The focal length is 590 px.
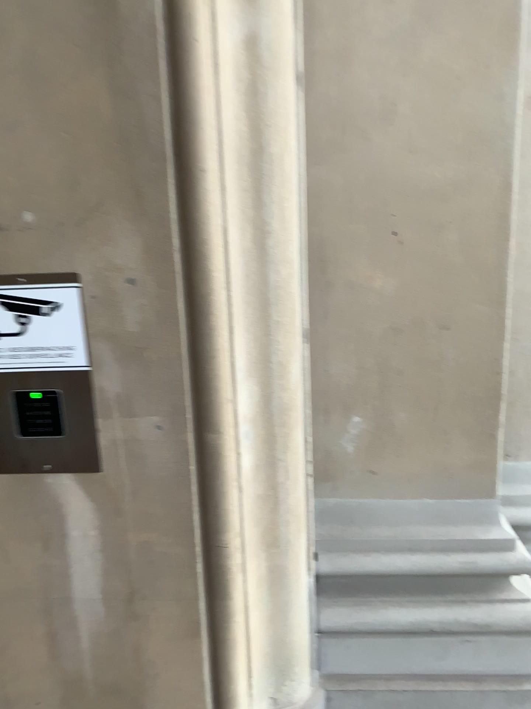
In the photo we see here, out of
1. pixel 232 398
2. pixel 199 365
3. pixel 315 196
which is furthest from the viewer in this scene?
pixel 315 196

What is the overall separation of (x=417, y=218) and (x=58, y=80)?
75cm

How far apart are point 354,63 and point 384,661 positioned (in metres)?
1.32

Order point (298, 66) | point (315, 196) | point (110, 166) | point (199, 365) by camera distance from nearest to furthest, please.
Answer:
point (110, 166) → point (199, 365) → point (298, 66) → point (315, 196)

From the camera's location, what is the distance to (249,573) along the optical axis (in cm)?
119

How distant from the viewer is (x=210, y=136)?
92cm

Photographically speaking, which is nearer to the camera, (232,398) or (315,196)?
(232,398)

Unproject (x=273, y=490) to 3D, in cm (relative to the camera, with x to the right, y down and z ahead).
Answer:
(2, 29, 120)

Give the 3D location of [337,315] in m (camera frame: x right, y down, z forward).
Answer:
(0.16, -0.07, 1.32)

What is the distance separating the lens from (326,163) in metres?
1.24

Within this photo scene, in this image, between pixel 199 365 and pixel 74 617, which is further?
pixel 74 617

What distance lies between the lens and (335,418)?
1.37 metres

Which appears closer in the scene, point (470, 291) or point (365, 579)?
point (470, 291)

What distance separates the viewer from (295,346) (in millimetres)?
1153

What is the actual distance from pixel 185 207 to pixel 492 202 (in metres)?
0.68

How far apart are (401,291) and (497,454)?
55cm

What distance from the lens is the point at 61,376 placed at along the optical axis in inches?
39.4

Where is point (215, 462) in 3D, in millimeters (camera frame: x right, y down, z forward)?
(-85, 201, 1026)

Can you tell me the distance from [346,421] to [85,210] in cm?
75

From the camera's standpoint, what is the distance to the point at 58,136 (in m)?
0.91

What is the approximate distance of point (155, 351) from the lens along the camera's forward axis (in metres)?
0.98

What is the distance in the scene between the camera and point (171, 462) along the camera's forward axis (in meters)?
1.03

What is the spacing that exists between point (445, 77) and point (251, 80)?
1.41 ft
